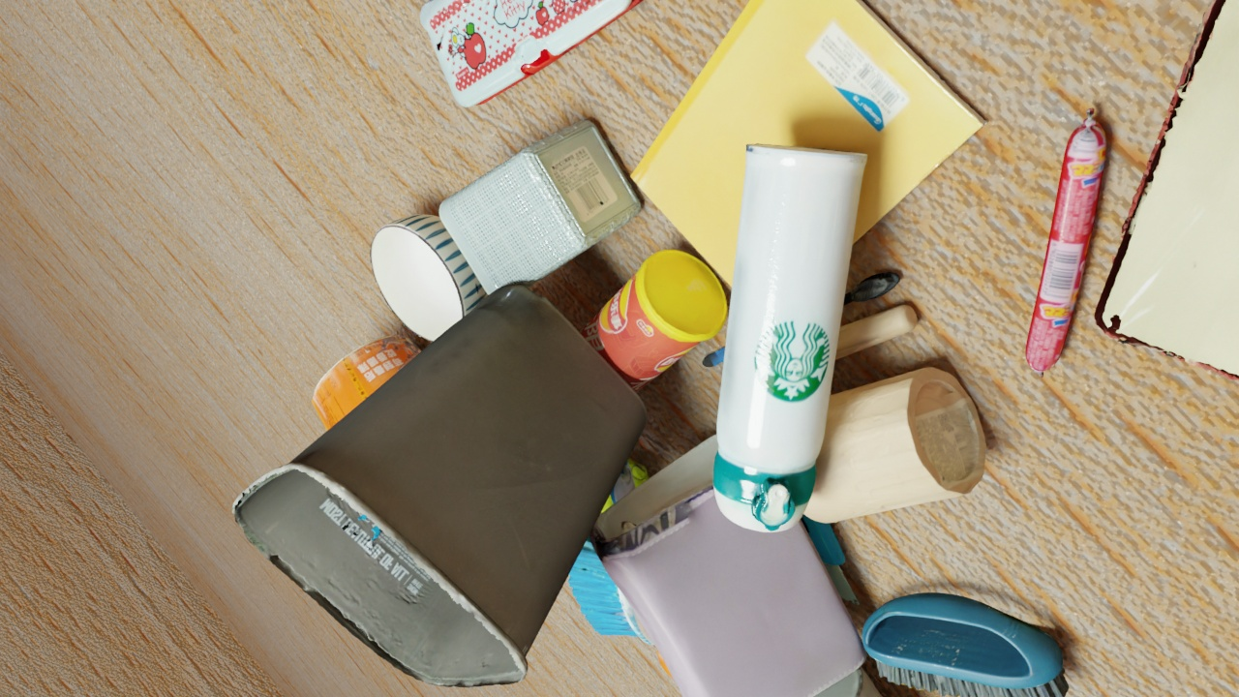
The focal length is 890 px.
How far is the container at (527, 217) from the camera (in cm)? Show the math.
Edge pixels: (463, 258), (618, 163)
Physical size across the line of sight ≈ 13.4 cm
Apparent size = √((618 - 463)² + (258 - 163)²) = 182 px
Depth = focal length × physical size / apparent size = 890 × 13.4 / 182 = 65.5 cm
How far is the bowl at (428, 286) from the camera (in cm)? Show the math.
Edge pixels: (389, 223), (454, 324)
Physical size across the line of sight ≈ 10.8 cm
Apparent size = √((454 - 389)² + (324 - 223)²) = 120 px
Depth = focal length × physical size / apparent size = 890 × 10.8 / 120 = 80.1 cm
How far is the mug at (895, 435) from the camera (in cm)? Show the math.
Edge pixels: (820, 453), (986, 453)
Physical size across the line of sight ≈ 10.6 cm
Apparent size = 986 - 820 = 166 px
Depth = focal length × physical size / apparent size = 890 × 10.6 / 166 = 56.8 cm
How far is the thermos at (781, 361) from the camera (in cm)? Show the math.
Edge pixels: (805, 149), (764, 530)
Physical size across the line of sight ≈ 22.5 cm
Apparent size = √((805 - 764)² + (530 - 149)²) = 383 px
Depth = focal length × physical size / apparent size = 890 × 22.5 / 383 = 52.3 cm
